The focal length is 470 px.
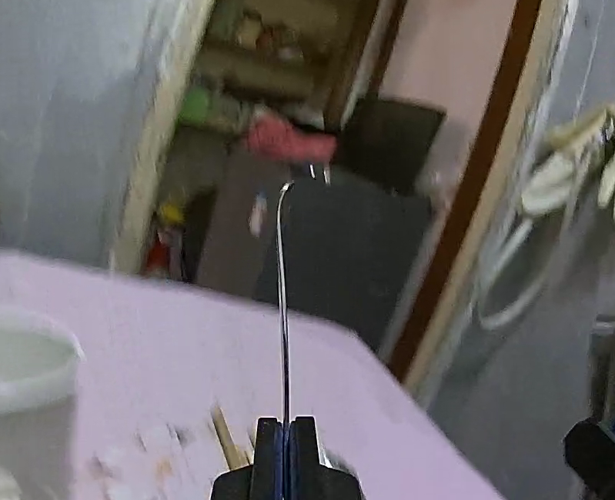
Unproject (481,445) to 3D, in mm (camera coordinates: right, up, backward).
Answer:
(419, -447, -992)

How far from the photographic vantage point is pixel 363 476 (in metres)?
0.34

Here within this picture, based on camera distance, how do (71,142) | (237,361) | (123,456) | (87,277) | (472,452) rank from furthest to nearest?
(472,452)
(71,142)
(87,277)
(237,361)
(123,456)

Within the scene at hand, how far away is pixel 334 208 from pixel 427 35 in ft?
2.95

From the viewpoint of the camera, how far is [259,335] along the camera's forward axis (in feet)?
1.68

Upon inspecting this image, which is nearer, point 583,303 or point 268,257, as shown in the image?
point 583,303

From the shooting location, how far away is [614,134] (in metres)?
0.78

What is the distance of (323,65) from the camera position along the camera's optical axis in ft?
6.75

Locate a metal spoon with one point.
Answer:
(282, 293)

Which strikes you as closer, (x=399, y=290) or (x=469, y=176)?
(x=469, y=176)

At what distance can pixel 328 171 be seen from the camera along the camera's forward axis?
1641mm

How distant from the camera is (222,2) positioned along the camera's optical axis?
181.3 centimetres

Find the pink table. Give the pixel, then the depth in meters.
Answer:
(162, 347), 0.415 meters

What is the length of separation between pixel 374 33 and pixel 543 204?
4.652 feet

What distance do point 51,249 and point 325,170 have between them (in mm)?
1114

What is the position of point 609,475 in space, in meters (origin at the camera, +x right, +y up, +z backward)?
(0.098, -0.067, -0.115)

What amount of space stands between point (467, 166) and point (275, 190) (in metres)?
0.49

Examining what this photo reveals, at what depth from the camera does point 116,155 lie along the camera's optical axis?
0.69 metres

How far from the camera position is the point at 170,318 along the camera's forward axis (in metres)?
0.47
